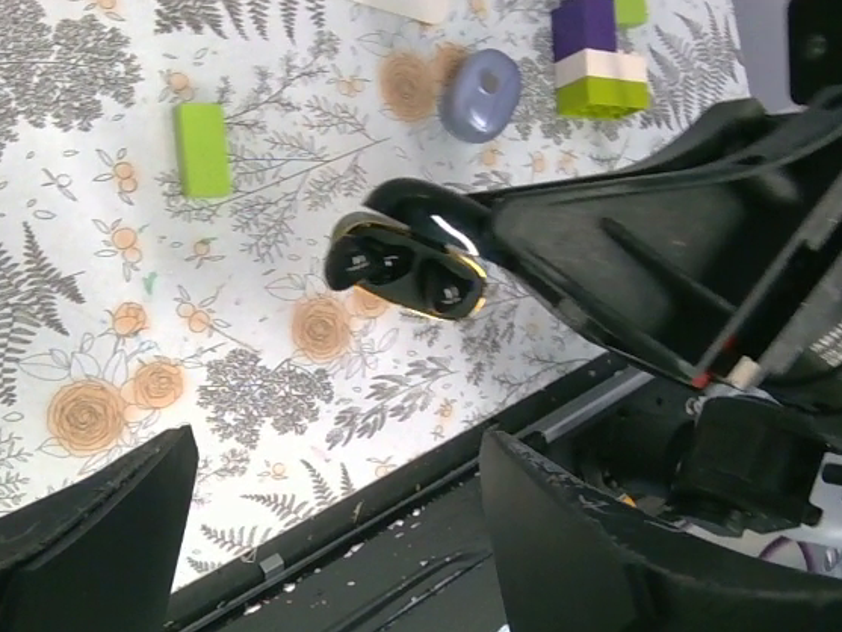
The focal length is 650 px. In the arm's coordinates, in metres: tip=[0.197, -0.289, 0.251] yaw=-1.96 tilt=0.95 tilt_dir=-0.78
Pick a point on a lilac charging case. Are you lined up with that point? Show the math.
Lilac charging case: at (481, 97)
Spot straight below the gripper: (138, 388)
Error right in the picture ≈ 0.215 m
Error up in the picture ≈ 0.189 m
Picture right, in the arm's axes = (cos(yaw), sin(yaw)) = (cos(-1.96), sin(-1.96)) = (-0.379, -0.925)
Picture up, in the arm's axes = (-sin(yaw), cos(yaw)) = (0.925, -0.379)
Move = error right × picture right + error up × picture up = 0.215 × (-0.379, -0.925) + 0.189 × (0.925, -0.379) = (0.093, -0.271) m
New position = tip + move = (0.197, -0.289) + (0.093, -0.271) = (0.290, -0.560) m
Length of the move = √(0.093² + (-0.271)²) = 0.287 m
Lined up (within 0.02 m)? 0.287 ≥ 0.02, so no
